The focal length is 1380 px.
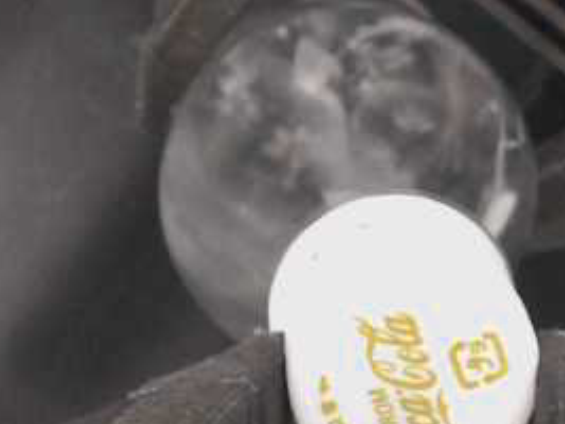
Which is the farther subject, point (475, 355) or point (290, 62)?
point (290, 62)

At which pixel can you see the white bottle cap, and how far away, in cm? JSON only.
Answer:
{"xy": [403, 331], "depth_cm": 17.2}

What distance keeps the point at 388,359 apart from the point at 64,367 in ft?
0.681

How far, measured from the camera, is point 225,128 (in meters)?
0.228

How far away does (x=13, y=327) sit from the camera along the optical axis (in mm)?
362

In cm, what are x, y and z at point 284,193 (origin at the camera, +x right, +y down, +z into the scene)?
(0.0, -0.3, 21.9)

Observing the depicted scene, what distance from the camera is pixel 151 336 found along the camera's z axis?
365 mm

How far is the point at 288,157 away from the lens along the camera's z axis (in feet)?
0.723

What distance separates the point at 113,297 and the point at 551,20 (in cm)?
15.1

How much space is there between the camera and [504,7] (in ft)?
0.852

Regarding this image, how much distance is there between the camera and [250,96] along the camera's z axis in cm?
22.7

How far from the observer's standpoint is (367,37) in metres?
0.228

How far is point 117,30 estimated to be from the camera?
342 mm

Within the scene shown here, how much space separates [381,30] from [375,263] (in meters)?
0.067

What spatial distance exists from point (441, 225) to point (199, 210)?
63mm

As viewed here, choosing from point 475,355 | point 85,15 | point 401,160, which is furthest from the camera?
point 85,15

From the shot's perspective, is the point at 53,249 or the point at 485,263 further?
the point at 53,249

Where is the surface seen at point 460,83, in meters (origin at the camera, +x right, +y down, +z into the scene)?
(0.029, -0.021, 0.227)
